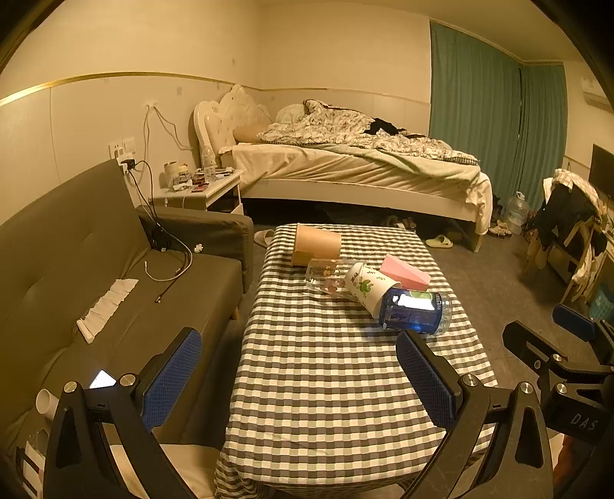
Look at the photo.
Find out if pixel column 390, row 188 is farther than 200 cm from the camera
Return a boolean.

false

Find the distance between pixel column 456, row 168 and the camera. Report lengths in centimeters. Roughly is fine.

120 cm

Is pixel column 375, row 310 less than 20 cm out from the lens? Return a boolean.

false

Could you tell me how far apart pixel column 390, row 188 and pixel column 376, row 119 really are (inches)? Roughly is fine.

38 in

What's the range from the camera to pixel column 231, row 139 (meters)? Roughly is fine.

1.61 m

